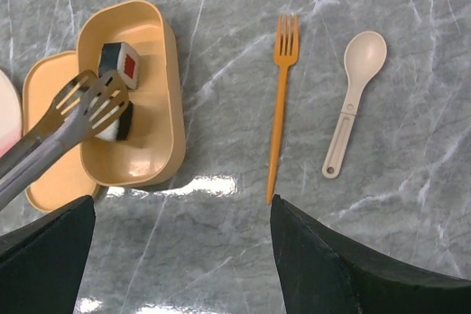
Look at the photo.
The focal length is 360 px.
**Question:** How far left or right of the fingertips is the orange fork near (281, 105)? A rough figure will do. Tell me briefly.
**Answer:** Best guess: 88 mm right.

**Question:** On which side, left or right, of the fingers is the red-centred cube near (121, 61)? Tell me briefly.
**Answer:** Left, that's it.

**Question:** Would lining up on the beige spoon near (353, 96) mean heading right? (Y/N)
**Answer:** Y

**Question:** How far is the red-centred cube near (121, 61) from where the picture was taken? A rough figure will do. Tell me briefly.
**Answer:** 351 mm or so.

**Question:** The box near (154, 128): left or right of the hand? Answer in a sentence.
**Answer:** It's left for the box near (154, 128).

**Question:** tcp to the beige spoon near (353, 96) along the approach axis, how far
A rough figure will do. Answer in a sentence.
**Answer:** That'd be 161 mm.

